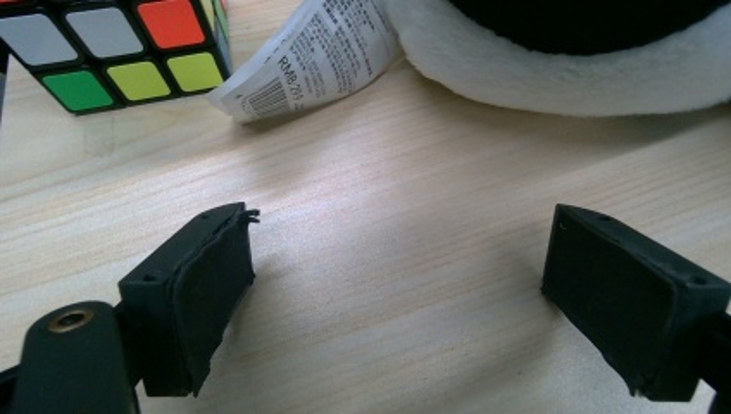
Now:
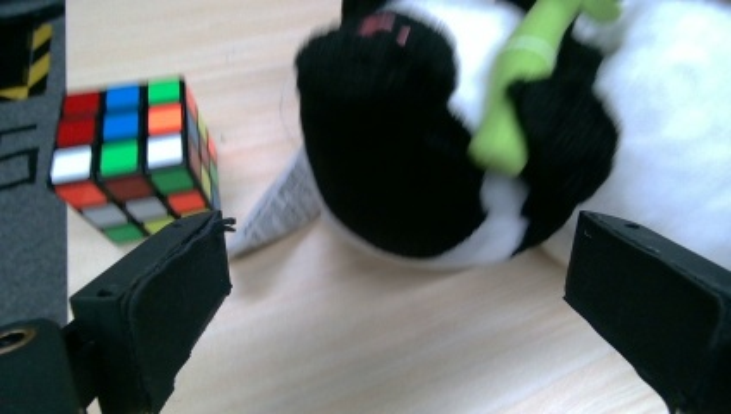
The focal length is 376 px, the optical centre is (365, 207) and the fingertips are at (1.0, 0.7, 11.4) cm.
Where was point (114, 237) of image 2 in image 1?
[71, 102]
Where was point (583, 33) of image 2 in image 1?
out of view
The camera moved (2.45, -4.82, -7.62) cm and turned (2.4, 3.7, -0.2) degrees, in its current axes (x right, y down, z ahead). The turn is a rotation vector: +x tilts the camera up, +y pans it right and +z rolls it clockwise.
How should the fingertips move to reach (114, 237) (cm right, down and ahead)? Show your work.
In image 1: (71, 102)
Lens distortion: small
Corrected for the turn = (71, 102) rotated by (-2.4, -3.7, 0.2) degrees = (34, 112)
Disparity in y = 112 - 237 = -125 px
Pixels from centre = 112 - 207 = -95 px
Depth = (focal length * move down - pixels from centre * move ahead) / disparity = (376 * (-4.82) - (-95) * (-7.62)) / (-125) = (-1812.32 - 723.9) / (-125) = -2536.22 / (-125) = 20.3 cm
Right of the camera = (x - centre x) * depth / focal length = (114 - 365) * 20.3 / 376 = -13.6 cm
Down from the camera = (y - centre y) * depth / focal length = (237 - 207) * 20.3 / 376 = 1.6 cm
Offset = (right, down, depth) - fingertips = (-13.6, 1.6, 20.3) - (1.0, 0.7, 11.4) = (-14.6, 0.9, 8.9) cm
Between the fingers? no
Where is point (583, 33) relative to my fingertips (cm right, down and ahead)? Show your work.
In image 1: out of view, so can't triangulate
Depth ~ 14.9 cm
Right of the camera ~ 8.8 cm
Down from the camera ~ -7.0 cm
Offset = (right, down, depth) - fingertips = (8.8, -7.0, 14.9) - (1.0, 0.7, 11.4) = (7.8, -7.7, 3.5) cm
Between the fingers? no
